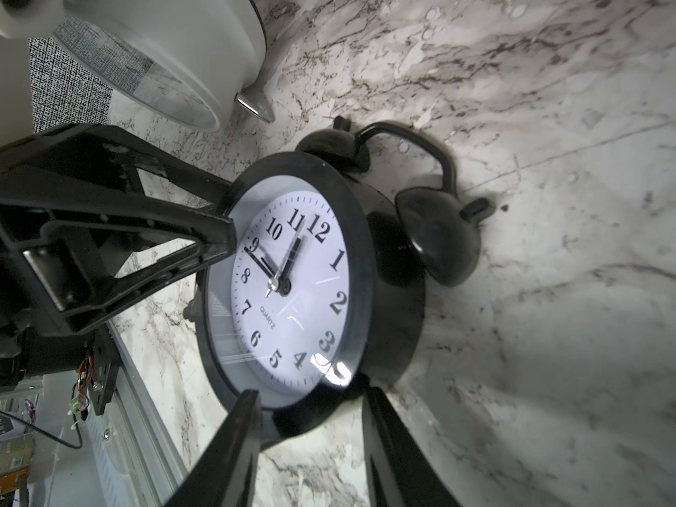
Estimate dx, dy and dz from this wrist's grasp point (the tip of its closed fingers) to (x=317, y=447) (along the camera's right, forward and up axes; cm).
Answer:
(-0.1, 4.4, -4.0)

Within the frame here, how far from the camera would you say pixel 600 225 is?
0.092m

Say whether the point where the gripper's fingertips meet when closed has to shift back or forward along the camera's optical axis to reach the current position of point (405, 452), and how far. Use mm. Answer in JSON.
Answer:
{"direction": "back", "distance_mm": 26}

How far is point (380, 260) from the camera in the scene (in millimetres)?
90

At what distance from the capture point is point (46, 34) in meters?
0.088

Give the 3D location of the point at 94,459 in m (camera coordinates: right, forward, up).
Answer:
(-0.285, 0.310, -0.225)

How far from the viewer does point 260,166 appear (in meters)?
0.126

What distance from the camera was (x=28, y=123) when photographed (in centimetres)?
10.7

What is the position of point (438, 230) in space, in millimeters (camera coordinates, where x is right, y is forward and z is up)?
(31, 92, 7)

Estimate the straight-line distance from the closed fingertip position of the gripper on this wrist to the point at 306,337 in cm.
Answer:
2.2

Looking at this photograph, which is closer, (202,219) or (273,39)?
(202,219)

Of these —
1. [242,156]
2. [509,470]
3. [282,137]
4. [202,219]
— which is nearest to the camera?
[509,470]

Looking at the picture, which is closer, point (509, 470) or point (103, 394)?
point (509, 470)

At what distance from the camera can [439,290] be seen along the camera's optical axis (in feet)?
0.380

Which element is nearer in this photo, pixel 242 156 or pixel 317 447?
pixel 317 447

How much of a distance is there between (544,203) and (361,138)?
0.078 meters

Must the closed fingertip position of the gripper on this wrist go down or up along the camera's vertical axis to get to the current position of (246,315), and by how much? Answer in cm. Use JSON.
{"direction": "up", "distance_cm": 2.1}

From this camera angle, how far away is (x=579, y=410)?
0.297 feet

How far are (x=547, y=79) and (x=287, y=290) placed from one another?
11.6 centimetres

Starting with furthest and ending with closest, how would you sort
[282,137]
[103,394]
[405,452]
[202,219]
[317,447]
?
[103,394] → [282,137] → [317,447] → [202,219] → [405,452]

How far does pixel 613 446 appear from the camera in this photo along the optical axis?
86 millimetres

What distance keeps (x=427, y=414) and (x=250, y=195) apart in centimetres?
11.2

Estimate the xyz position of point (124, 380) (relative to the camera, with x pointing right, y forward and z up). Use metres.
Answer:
(-0.234, 0.291, -0.129)

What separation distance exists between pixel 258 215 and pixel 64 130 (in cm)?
10.3

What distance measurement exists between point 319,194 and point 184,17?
10.4cm

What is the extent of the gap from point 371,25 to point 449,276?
0.430 ft

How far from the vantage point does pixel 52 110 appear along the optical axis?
1.557 ft
